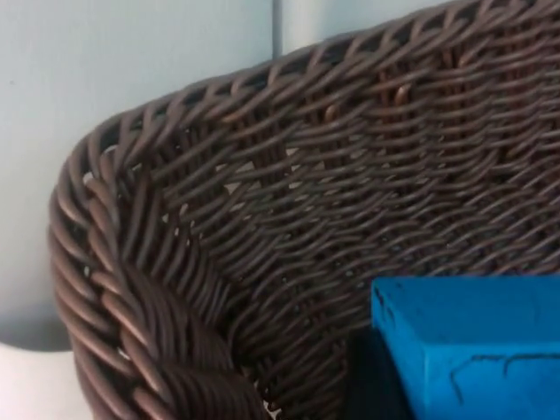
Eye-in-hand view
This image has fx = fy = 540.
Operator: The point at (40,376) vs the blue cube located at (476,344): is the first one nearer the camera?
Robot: No.
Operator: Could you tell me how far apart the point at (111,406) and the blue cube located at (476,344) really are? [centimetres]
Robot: My estimate is 6.4 cm.
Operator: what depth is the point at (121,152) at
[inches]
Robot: I'd say 5.1 in.
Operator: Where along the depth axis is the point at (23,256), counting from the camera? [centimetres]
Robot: The depth is 17.2 cm.
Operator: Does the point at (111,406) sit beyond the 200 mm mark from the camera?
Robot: No.
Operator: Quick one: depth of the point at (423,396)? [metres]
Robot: The depth is 0.085 m.
